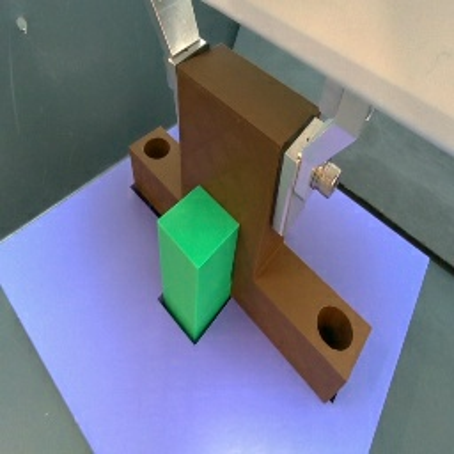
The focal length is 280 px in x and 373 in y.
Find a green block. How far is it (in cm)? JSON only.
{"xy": [197, 236], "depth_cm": 13.5}
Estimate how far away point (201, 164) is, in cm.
14.2
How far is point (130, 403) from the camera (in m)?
0.143
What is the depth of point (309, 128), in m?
0.110
